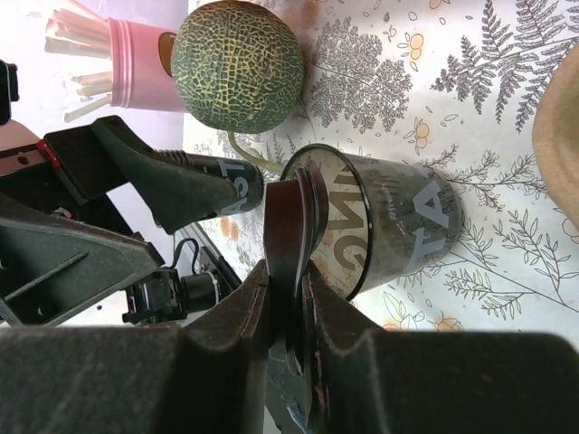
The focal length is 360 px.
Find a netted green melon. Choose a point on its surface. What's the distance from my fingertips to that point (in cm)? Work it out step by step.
Where the fingertips would meet: at (286, 266), depth ≈ 14.9 cm
Netted green melon: at (237, 66), depth ≈ 27.9 cm
Ahead = object depth - fingertip depth = 27.9 - 14.9 = 13.0 cm
Right of the fingertips ≈ -4.0 cm
Down from the fingertips ≈ -14.1 cm
Total distance = √(ahead² + right² + down²) = √(13.0² + (-4.0)² + (-14.1)²) = 19.6 cm
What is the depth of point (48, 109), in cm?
64.4
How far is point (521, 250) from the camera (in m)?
0.191
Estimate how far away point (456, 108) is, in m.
0.217
